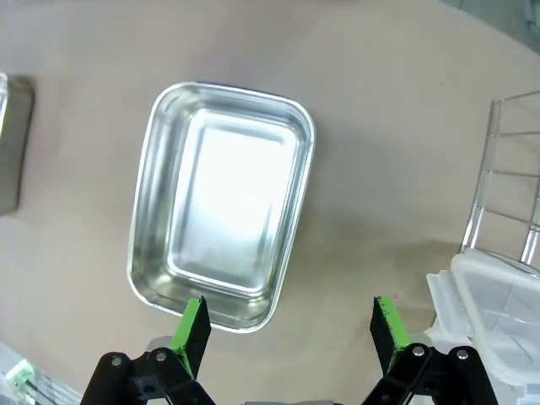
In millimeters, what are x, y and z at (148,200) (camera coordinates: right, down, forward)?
(-98, -8, 232)

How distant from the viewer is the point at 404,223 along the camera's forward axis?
0.259 meters

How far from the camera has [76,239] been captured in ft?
0.975

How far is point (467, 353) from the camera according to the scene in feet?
0.262

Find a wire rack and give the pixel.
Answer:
[506,194]

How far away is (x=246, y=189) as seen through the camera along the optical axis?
26.9 cm

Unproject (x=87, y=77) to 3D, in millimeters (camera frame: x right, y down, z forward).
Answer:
(-201, -146, 271)

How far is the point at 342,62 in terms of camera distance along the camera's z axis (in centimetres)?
24.6

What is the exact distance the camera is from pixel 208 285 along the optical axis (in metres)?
0.282

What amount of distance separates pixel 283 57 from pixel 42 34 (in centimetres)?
32.2

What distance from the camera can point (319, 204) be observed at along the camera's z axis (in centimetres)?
26.5

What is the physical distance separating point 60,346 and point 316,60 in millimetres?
473

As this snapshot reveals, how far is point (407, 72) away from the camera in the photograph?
241 mm

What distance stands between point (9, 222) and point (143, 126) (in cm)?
25.5

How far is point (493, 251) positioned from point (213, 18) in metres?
0.362

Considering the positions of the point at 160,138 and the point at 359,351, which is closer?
the point at 160,138

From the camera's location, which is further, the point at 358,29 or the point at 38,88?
the point at 38,88

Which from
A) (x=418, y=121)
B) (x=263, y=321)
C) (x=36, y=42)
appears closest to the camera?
(x=263, y=321)
